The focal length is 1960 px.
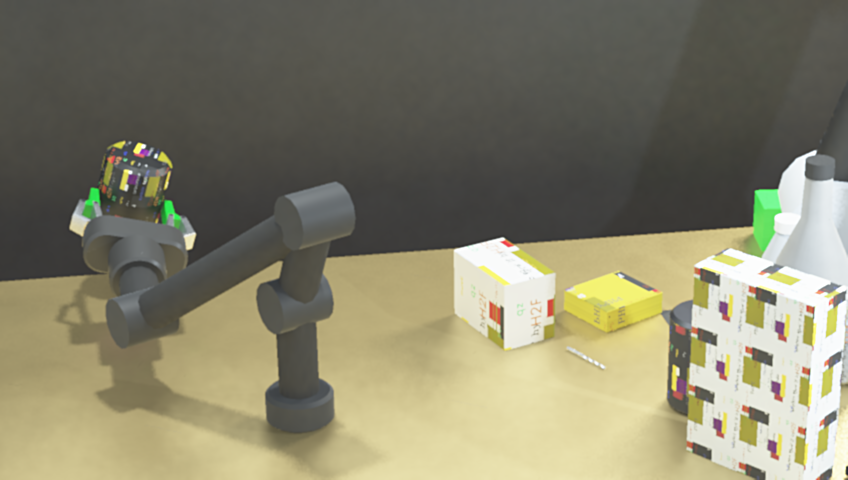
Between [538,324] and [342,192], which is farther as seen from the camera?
[538,324]

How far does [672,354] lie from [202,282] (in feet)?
1.666

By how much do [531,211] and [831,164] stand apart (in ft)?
2.669

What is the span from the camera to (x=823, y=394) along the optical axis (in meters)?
1.932

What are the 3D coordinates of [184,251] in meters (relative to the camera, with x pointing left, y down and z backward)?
(0.277, 0.013, -2.263)

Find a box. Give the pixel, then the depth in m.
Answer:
(504, 293), 2.234 m

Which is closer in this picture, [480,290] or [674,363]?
[674,363]

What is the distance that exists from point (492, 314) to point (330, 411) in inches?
10.35

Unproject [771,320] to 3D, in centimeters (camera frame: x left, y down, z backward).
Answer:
(-34.0, 7.9, -191.5)

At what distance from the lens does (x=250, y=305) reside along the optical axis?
2.386m

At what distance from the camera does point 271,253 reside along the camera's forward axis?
78.98 inches

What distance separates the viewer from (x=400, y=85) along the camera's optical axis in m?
2.638

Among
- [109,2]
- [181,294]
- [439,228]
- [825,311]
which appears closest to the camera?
[825,311]

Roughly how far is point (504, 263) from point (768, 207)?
1.323 ft

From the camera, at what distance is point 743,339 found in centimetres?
194.7

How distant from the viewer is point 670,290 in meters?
2.404

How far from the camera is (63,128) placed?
259.7 centimetres

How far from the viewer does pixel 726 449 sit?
2009 mm
